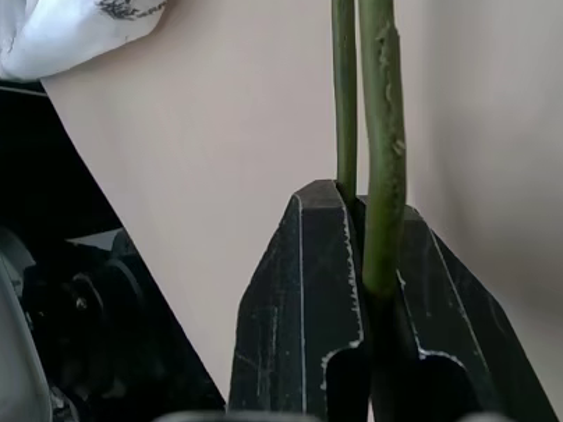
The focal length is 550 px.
need distance pixel column 494, row 21 to pixel column 485, row 74
(Unit: millimetres)

10 mm.

From where the camera is, is pixel column 241, row 13 the more distant one compared to pixel column 494, row 21?

Yes.

Say which is nearer to the lens: pixel column 474, row 202 or pixel column 397, row 146.

Pixel column 397, row 146.

Which is the closer of the two, pixel column 383, row 39 or pixel column 485, row 74?

Pixel column 383, row 39.

Guess how far pixel column 491, row 27 is from the lens. (Unit: millimetres)

99 mm.

Work out how far pixel column 491, row 27 is from pixel column 474, row 202. (Unit: millimetres)

34 mm.

